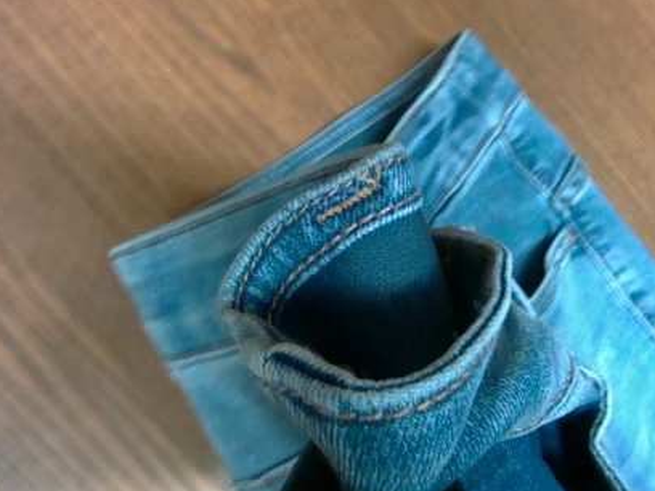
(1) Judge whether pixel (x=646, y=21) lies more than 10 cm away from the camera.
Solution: yes
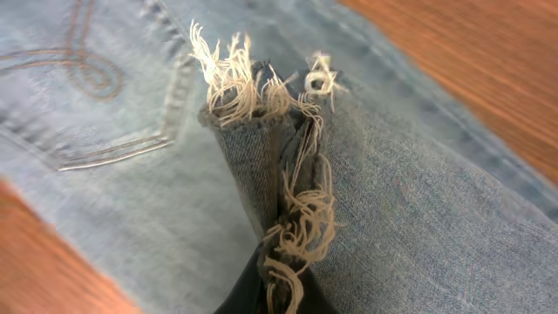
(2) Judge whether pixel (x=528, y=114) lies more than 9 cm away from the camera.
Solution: yes
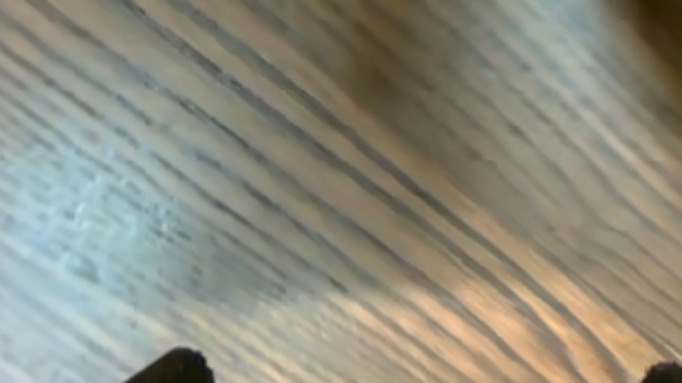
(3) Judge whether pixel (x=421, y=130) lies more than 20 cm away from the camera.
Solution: no
